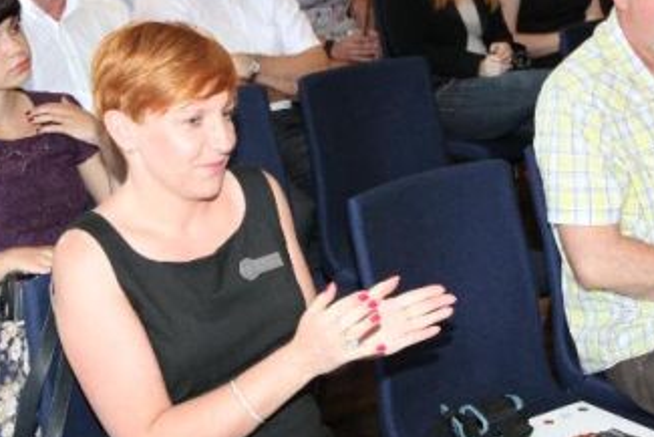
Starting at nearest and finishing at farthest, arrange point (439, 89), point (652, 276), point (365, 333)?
point (365, 333), point (652, 276), point (439, 89)

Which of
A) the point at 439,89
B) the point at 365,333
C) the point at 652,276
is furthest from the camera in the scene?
the point at 439,89

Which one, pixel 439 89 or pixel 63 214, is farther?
pixel 439 89

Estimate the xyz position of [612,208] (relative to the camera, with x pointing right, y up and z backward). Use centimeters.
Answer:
(54, 2, -263)

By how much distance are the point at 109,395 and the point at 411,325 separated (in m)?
0.45

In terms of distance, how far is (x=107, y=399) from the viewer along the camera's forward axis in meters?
2.03

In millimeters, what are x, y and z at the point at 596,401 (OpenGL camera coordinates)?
(539, -366, -2793)

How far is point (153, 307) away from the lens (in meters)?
2.08

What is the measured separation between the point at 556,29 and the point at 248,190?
309 centimetres

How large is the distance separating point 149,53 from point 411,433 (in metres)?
0.90

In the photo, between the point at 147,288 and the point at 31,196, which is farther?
the point at 31,196

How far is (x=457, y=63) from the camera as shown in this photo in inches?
179

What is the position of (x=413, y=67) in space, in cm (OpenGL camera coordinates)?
(23, 40, -373)

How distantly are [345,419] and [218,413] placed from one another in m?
1.89

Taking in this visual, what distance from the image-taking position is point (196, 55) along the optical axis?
216 centimetres

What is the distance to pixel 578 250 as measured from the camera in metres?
2.65

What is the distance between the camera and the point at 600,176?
263cm

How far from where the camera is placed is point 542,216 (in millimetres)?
2779

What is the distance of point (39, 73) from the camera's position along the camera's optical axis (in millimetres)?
3606

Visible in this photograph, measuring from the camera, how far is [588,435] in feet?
8.41

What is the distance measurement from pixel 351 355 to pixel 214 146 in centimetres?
43

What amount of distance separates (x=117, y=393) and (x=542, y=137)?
1056mm

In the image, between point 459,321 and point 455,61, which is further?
point 455,61
